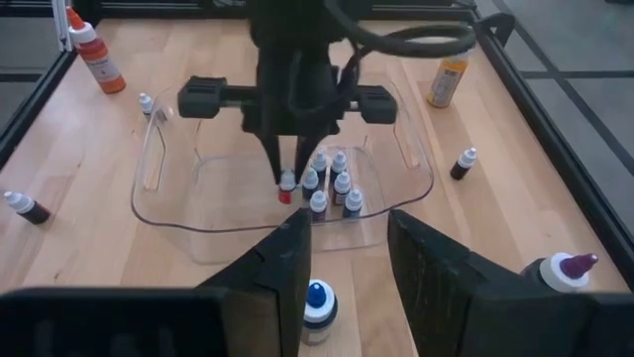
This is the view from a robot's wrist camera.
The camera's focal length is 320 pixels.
Check if the point at 320,89 is closer to camera than the point at 611,156.
Yes

How much extra distance from the camera does the point at 396,180 have compared with the blue-capped bottle @ 316,309 in inches? Just the number.
7.1

which is nearer, the point at 536,307 or the point at 339,155
point at 536,307

What depth does the camera see the point at 501,183 at in inches? Just the number.
16.2

